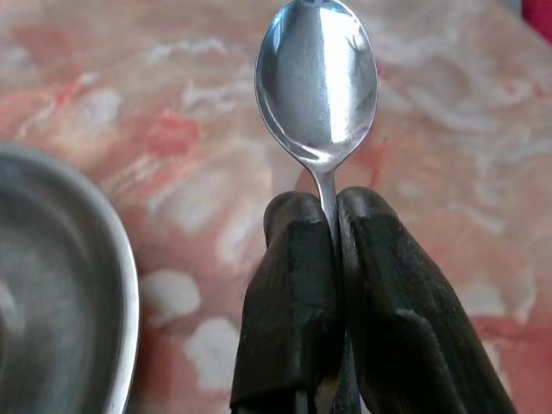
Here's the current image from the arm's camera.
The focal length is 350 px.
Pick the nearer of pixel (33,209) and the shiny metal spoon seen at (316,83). the shiny metal spoon seen at (316,83)
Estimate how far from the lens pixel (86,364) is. 12.9 cm
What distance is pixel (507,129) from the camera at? 25.4 cm
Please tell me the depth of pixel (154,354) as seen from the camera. 14.2 cm
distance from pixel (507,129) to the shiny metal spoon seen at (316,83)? 21.3 cm
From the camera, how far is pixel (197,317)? 15.3 cm
